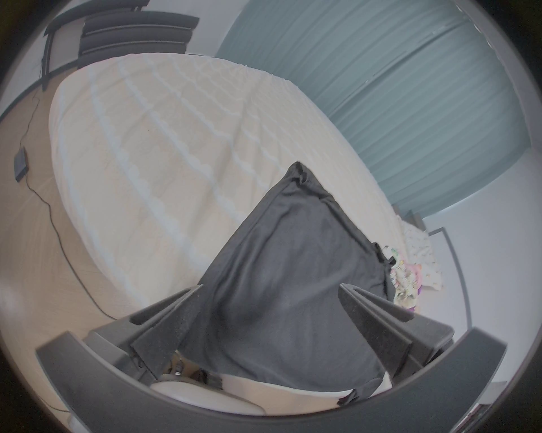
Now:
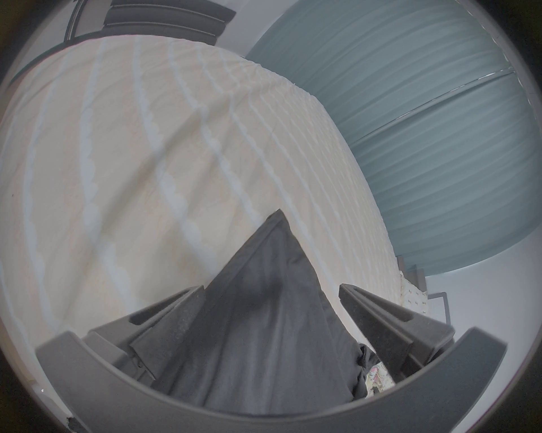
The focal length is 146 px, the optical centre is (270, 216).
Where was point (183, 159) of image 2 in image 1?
[248, 124]
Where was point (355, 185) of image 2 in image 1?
[337, 143]
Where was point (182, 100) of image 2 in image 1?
[230, 97]
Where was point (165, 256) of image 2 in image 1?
[260, 158]
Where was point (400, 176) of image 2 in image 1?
[377, 133]
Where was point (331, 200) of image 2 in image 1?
[321, 148]
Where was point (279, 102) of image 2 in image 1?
[271, 92]
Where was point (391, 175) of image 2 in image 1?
[369, 134]
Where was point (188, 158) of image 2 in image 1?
[250, 123]
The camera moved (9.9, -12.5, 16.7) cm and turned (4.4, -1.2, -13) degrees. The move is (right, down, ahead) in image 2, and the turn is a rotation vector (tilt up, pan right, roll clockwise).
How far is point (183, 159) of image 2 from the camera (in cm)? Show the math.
Match in image 1: (248, 124)
Lens distortion: too large to triangulate
Depth ≈ 14.2 cm
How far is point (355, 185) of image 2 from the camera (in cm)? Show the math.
Match in image 1: (337, 143)
Lens distortion: too large to triangulate
Depth ≈ 60.6 cm
